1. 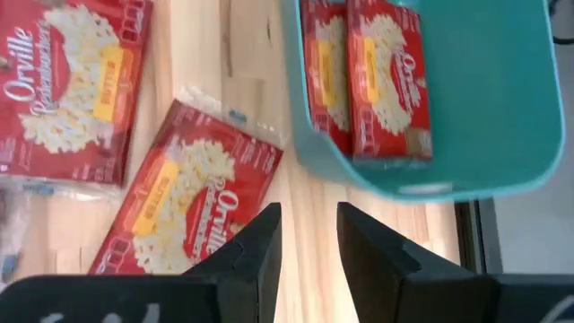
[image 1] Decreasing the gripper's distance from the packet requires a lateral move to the right.
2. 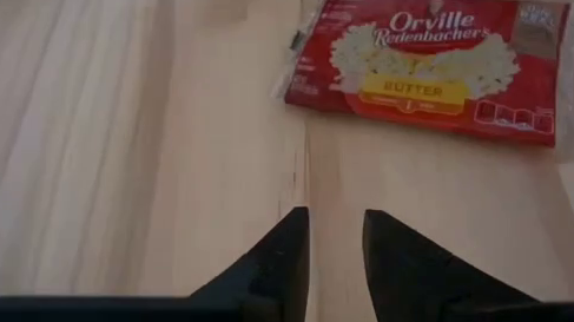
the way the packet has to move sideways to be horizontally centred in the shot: left.
